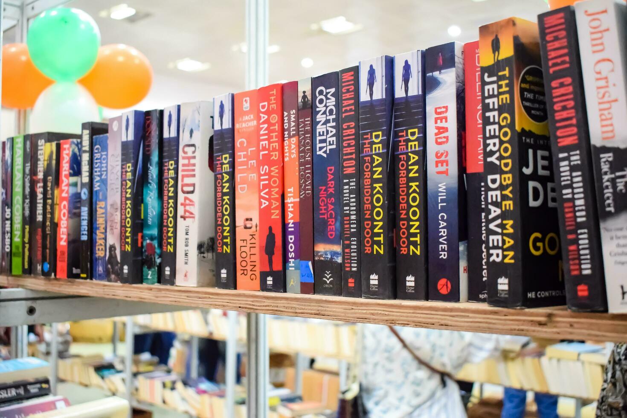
Q1. Determine whether the white balloon at (63, 109) is narrower than 0.1m. (Y/N)
A1. N

Q2. More than 0.35m wide: is that true of the green balloon at (63, 43)? (Y/N)
A2. N

Q3. Width across the orange balloon at (119, 76), please.
A3. roughly 0.23m

